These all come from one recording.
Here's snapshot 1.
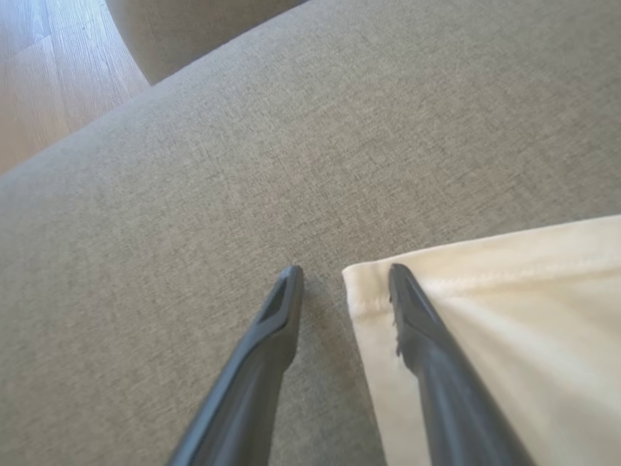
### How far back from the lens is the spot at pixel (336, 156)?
11.7 cm

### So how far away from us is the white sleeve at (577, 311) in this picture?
8.3 cm

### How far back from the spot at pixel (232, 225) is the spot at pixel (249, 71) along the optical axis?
2.8 cm

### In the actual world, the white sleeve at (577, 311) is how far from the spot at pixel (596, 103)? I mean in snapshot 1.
7.2 cm

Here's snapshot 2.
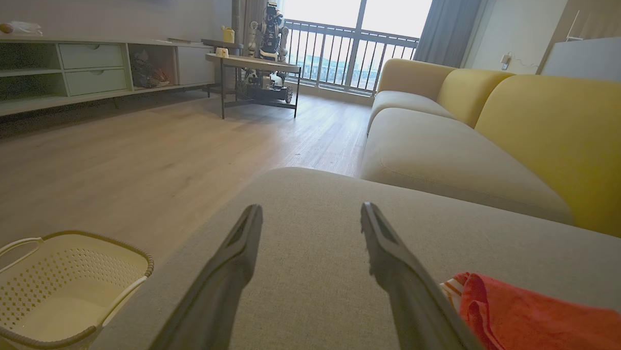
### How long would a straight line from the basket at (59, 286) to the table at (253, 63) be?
187.6 cm

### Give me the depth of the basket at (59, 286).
56.6 cm

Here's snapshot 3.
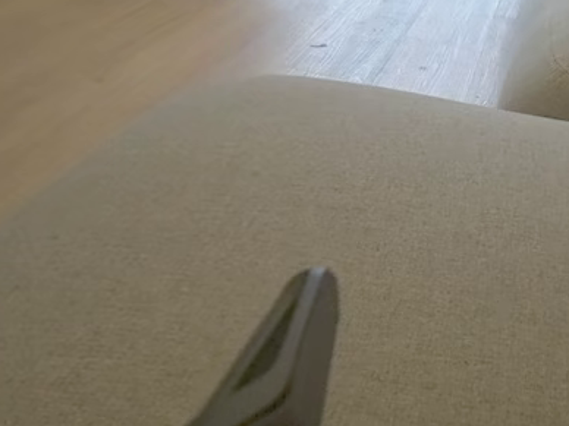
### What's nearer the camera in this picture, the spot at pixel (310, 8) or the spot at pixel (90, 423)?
The spot at pixel (90, 423)

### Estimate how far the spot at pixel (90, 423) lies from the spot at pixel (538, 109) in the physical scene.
54.6 cm

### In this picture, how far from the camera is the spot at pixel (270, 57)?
151.5 cm

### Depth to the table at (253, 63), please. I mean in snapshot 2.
203.3 cm

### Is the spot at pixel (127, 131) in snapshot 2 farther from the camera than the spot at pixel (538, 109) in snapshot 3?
Yes

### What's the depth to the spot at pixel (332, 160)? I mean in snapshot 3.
40.1 cm

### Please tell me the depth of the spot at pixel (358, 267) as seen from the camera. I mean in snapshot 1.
10.1 cm

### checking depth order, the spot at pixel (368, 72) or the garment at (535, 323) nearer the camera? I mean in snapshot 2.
The garment at (535, 323)

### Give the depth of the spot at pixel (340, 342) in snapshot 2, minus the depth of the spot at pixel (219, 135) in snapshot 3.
-22.3 cm

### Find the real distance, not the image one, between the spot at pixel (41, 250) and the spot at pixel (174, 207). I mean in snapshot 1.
6.6 cm

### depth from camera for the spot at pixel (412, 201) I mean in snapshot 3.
36.1 cm

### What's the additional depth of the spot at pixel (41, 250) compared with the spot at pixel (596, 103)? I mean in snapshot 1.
4.7 cm

